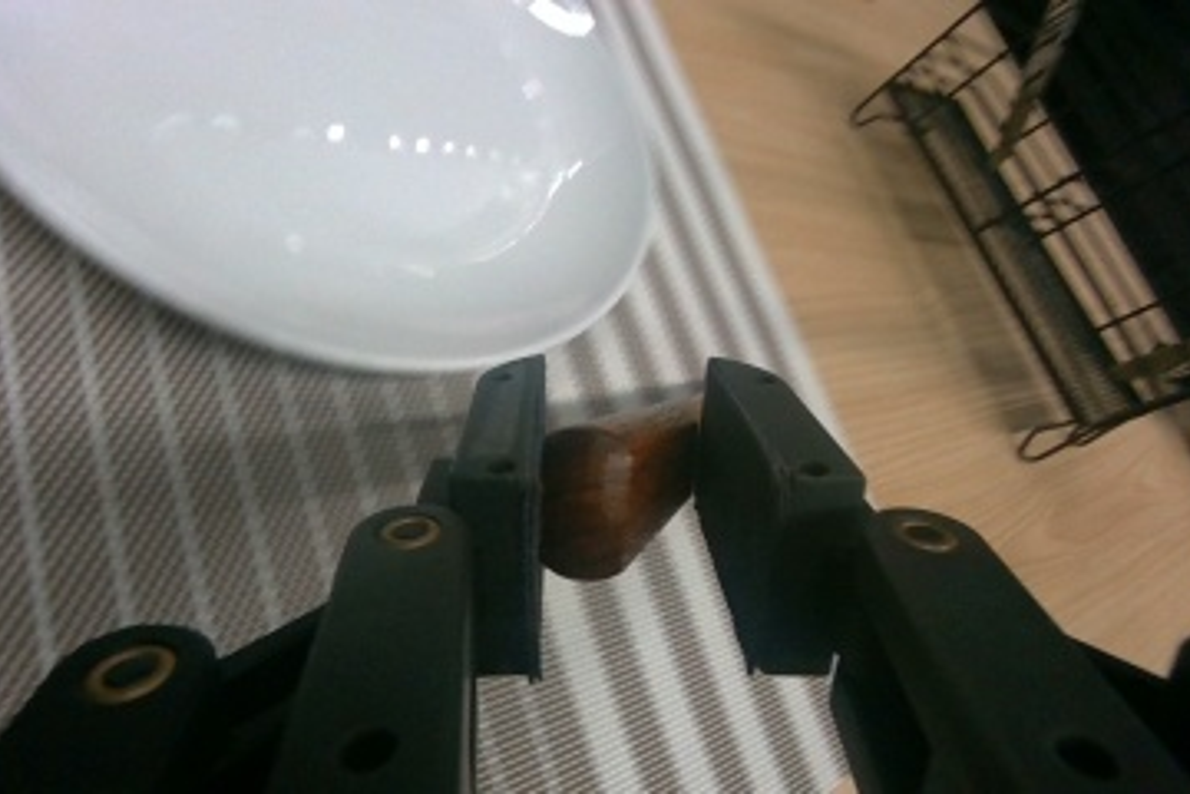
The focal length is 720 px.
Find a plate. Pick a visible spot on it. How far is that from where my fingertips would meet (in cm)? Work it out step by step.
Where the fingertips would meet: pixel (623, 438), depth ≈ 11.2 cm
Plate: pixel (269, 163), depth ≈ 18.7 cm
Forward = object depth - fingertip depth = 18.7 - 11.2 = 7.5 cm
Right of the fingertips ≈ -8.6 cm
Down from the fingertips ≈ -6.8 cm
Total distance = √(forward² + right² + down²) = √(7.5² + (-8.6)² + (-6.8)²) = 13.3 cm
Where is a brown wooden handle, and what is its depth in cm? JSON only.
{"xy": [609, 497], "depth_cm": 9.0}
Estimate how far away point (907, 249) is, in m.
0.371
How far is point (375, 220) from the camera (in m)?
0.198
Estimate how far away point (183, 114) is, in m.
0.179
